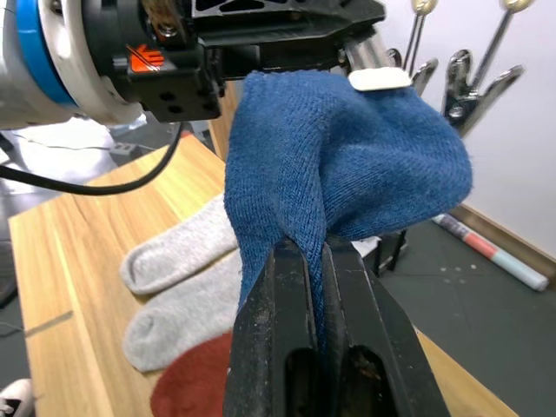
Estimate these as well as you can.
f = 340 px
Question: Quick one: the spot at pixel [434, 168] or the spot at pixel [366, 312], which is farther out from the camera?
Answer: The spot at pixel [434, 168].

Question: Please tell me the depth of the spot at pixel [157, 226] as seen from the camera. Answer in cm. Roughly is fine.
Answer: About 43 cm.

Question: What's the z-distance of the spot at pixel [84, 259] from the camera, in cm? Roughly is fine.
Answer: About 40 cm.

